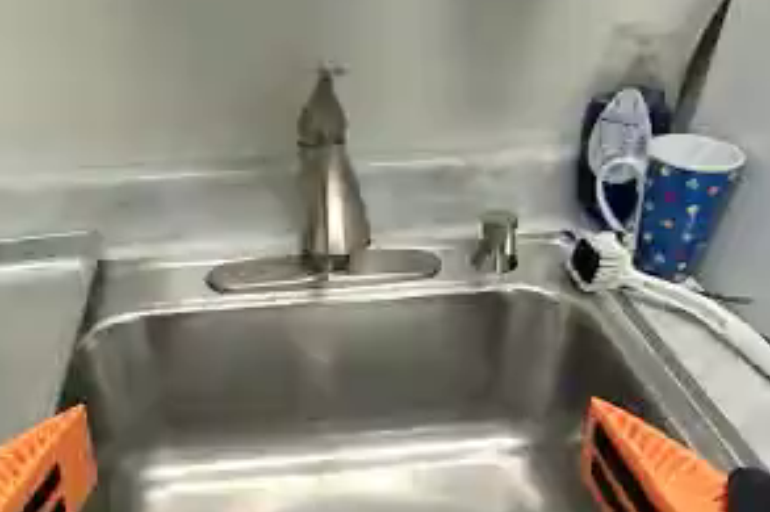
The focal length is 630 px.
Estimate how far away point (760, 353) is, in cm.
56.4
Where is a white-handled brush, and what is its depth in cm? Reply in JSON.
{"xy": [603, 269], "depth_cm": 64.5}
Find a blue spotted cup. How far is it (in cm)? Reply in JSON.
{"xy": [689, 171], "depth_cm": 59.7}
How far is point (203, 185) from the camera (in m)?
0.723
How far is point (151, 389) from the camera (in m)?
0.683
